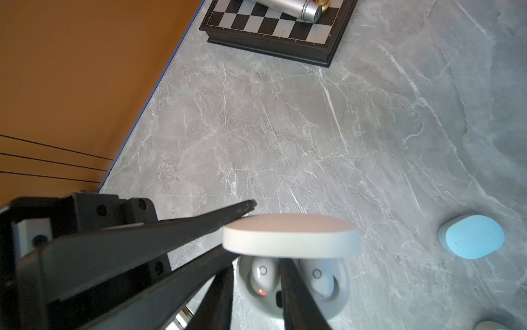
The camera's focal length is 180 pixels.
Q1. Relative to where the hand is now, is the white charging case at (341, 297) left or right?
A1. right

